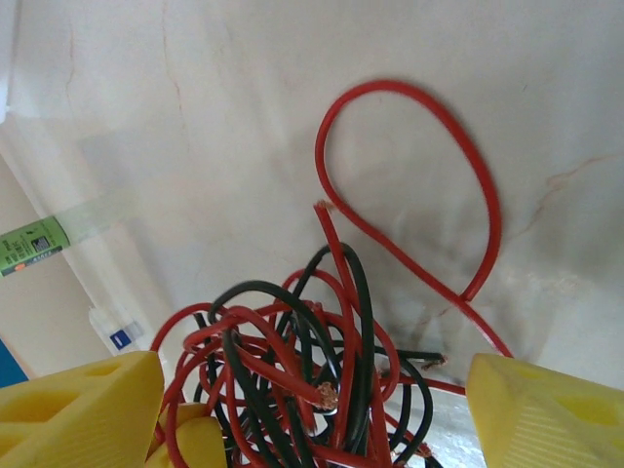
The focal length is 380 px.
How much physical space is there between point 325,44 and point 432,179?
53mm

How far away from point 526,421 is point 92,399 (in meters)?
0.079

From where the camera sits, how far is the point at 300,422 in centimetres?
11.7

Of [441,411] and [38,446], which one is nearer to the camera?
[38,446]

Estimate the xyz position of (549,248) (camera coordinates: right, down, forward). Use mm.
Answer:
(63, 4, 100)

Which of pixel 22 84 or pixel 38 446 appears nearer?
pixel 38 446

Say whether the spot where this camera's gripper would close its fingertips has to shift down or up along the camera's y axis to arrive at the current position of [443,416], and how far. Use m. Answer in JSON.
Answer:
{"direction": "down", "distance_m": 0.043}

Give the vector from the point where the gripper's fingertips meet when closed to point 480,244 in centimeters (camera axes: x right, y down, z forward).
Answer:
(4.9, -3.1, 1.9)

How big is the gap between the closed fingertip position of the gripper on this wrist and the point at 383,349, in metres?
0.069

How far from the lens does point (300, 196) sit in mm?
158

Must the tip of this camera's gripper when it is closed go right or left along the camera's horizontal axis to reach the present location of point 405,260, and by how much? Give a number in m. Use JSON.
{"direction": "right", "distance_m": 0.032}

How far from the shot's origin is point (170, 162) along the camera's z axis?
22.2 cm

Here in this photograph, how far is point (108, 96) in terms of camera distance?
0.236 metres

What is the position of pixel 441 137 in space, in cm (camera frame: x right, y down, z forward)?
(3.6, -2.7, 10.6)

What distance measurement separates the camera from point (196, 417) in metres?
0.140

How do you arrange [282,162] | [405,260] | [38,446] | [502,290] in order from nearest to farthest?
[38,446] < [502,290] < [405,260] < [282,162]

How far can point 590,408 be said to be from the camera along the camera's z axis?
0.234ft

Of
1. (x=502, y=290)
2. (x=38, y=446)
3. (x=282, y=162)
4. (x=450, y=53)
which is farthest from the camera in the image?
(x=282, y=162)

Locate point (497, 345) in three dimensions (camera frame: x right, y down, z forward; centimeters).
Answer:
(6.0, 3.6, 12.2)

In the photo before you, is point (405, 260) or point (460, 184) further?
point (405, 260)

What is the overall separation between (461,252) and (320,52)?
7.6 centimetres

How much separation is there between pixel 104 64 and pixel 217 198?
108 mm

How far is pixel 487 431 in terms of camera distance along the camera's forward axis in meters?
0.085

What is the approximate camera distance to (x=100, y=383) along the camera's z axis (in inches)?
2.89

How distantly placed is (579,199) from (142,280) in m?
0.365

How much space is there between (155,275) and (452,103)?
30.2 cm

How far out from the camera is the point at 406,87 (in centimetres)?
10.6
